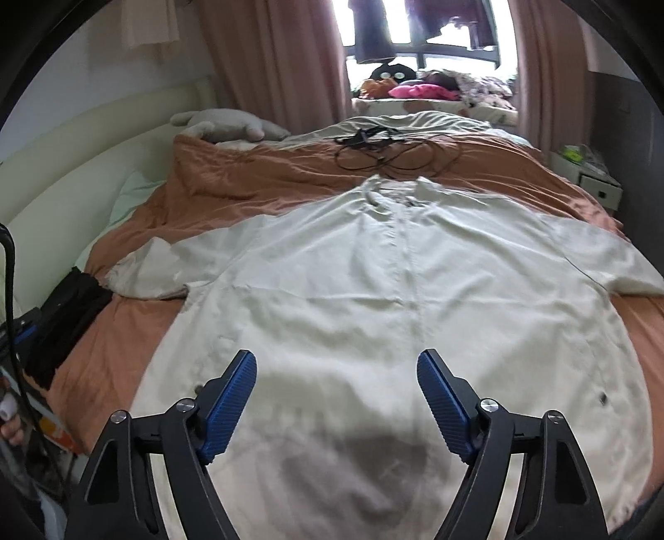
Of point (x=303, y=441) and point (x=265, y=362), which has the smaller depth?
point (x=303, y=441)
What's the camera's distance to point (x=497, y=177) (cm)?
58.5
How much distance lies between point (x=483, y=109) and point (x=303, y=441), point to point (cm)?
181.6
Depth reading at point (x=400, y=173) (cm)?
67.5
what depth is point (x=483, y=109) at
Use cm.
111.5
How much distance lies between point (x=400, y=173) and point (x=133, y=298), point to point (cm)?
76.6
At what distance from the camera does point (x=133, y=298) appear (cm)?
43.8
